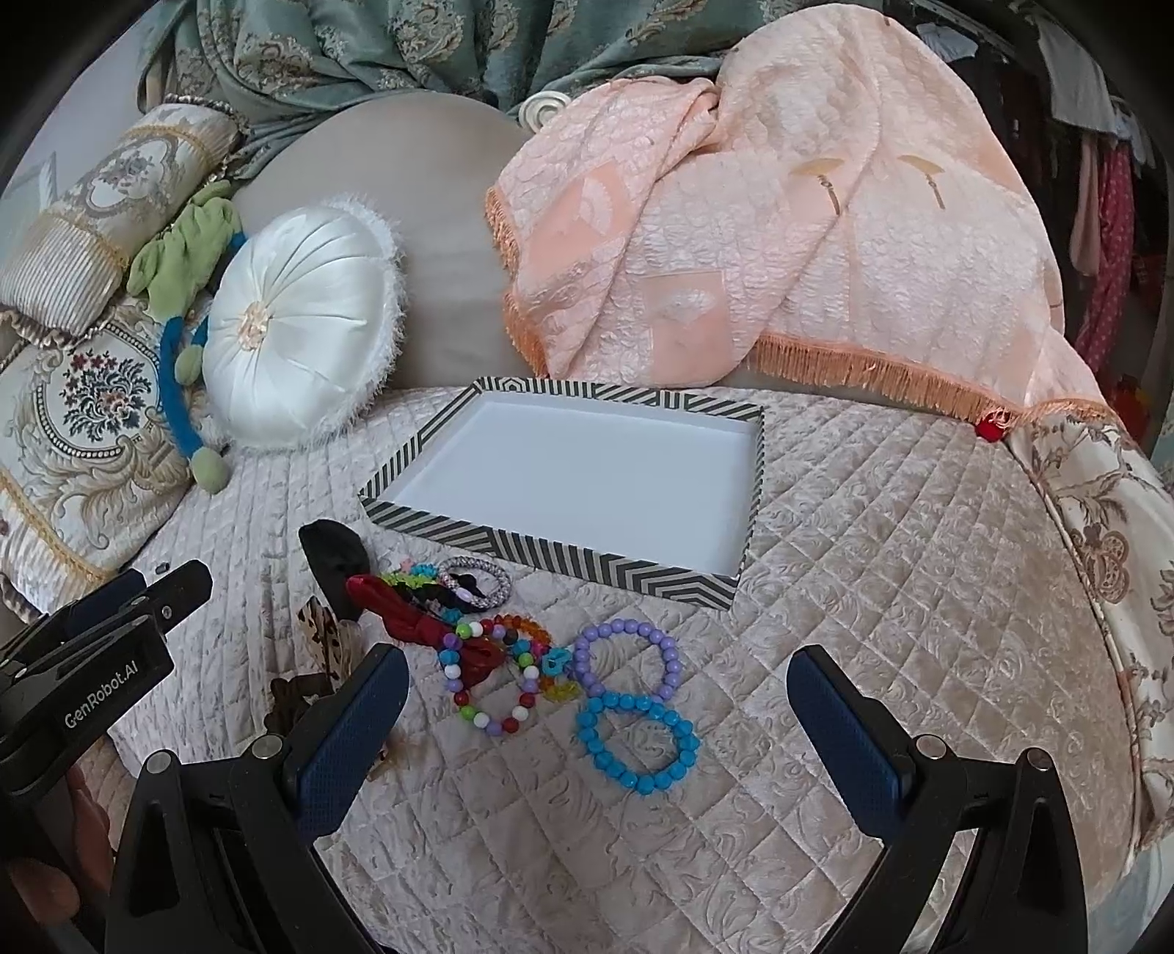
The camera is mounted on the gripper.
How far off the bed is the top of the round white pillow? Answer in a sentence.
The top of the round white pillow is 29.1 cm above the bed.
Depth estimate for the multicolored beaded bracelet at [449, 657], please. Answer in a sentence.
From where the picture was taken, the multicolored beaded bracelet at [449, 657] is about 23.9 cm away.
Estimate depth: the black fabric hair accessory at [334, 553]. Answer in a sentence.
As far as I can tell, the black fabric hair accessory at [334, 553] is 32.3 cm from the camera.
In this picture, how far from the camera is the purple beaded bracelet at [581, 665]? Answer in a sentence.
The distance from the camera to the purple beaded bracelet at [581, 665] is 26.9 cm.
